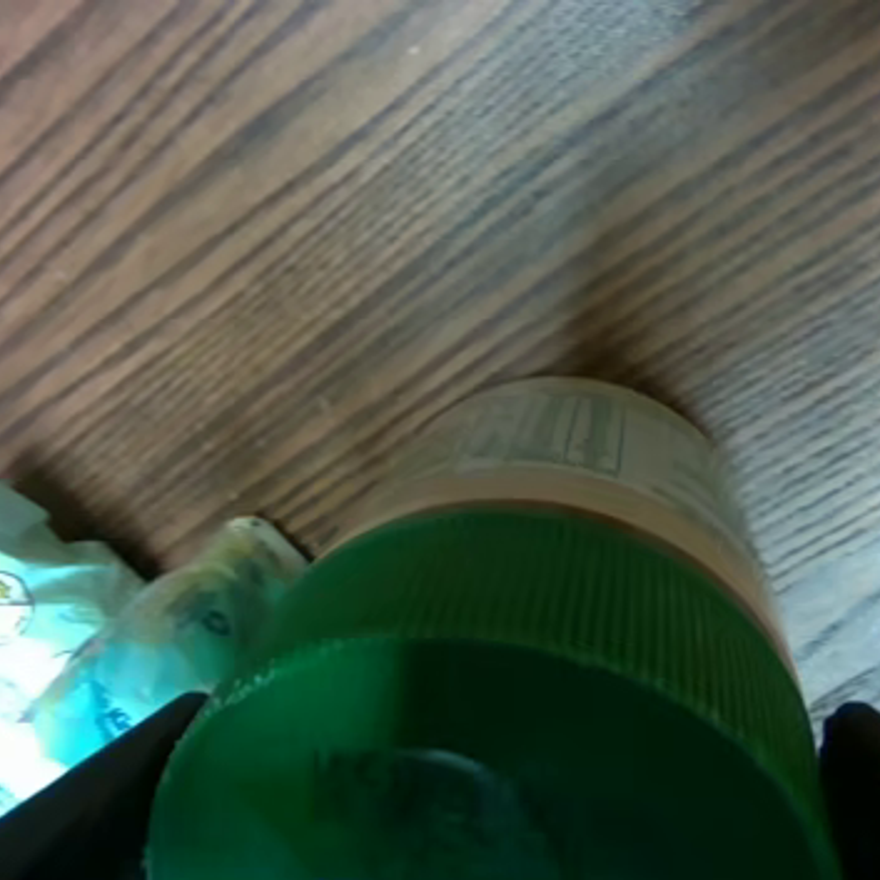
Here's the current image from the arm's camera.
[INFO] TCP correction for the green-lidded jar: 3 millimetres to the left, 24 millimetres up
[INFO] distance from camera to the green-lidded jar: 64 millimetres
